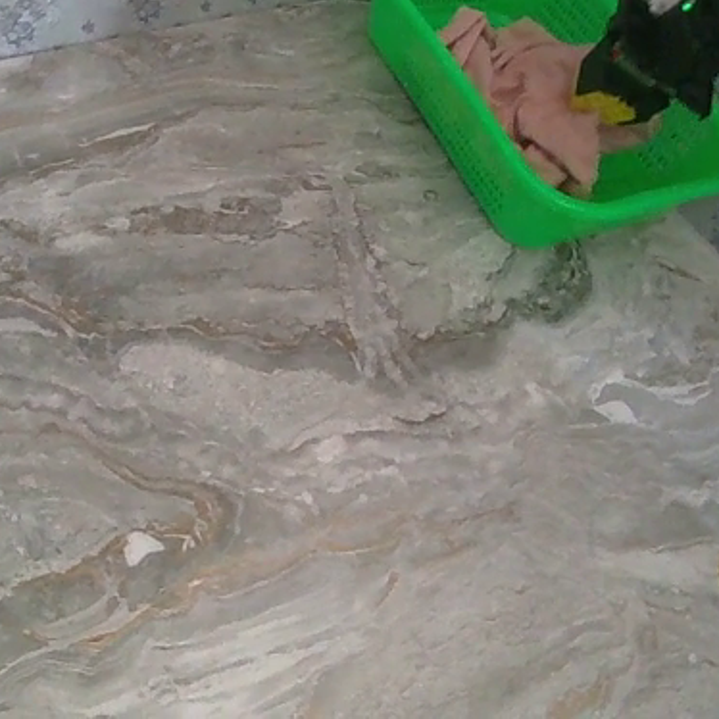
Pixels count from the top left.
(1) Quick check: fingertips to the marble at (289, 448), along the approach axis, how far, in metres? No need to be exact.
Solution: 0.32 m ahead.
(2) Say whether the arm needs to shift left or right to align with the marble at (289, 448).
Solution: Going by the photo, left.
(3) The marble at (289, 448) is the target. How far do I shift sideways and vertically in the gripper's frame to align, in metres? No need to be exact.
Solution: Go 0.03 m left and 0.25 m down.
